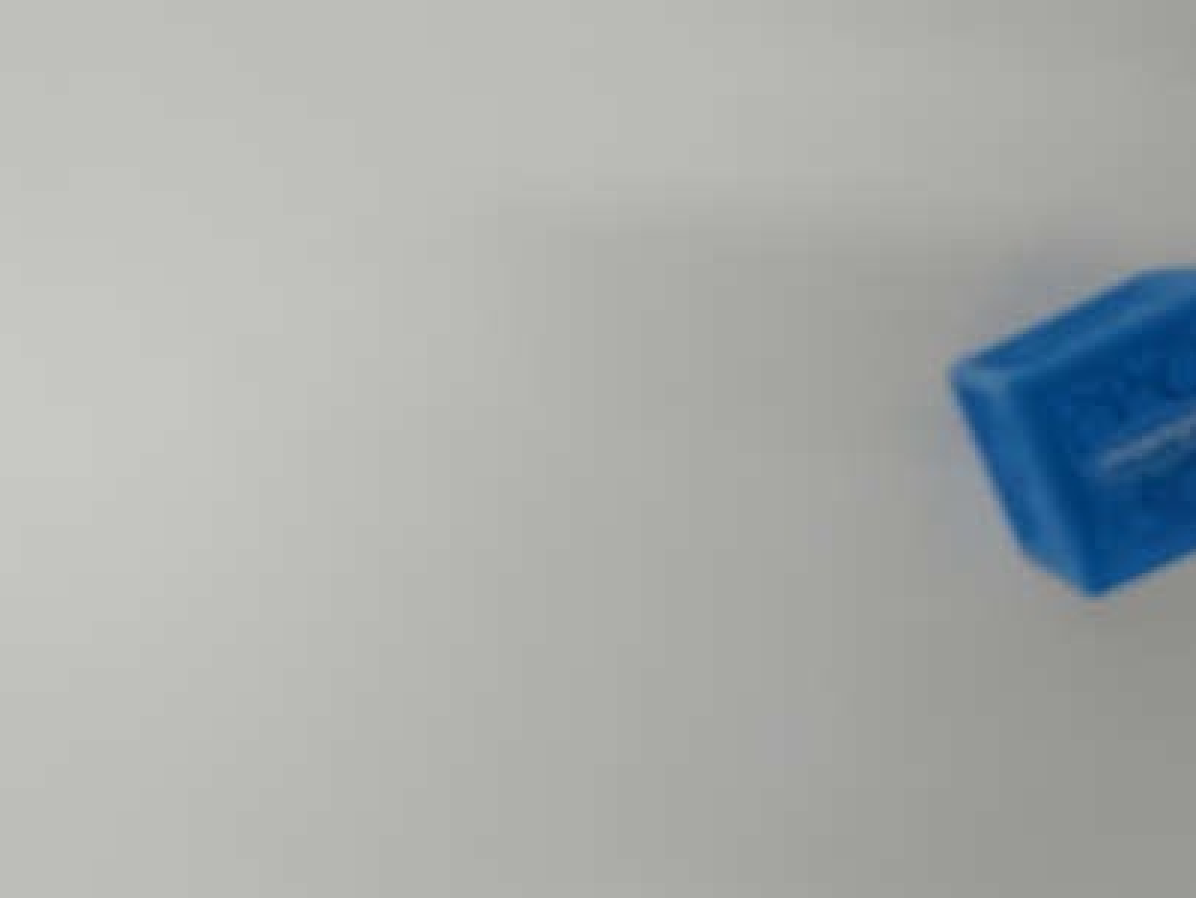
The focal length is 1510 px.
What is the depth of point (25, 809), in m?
0.392
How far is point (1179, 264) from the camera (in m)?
0.371
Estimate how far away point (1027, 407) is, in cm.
32.9
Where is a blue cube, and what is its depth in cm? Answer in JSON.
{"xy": [1134, 431], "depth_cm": 33.1}
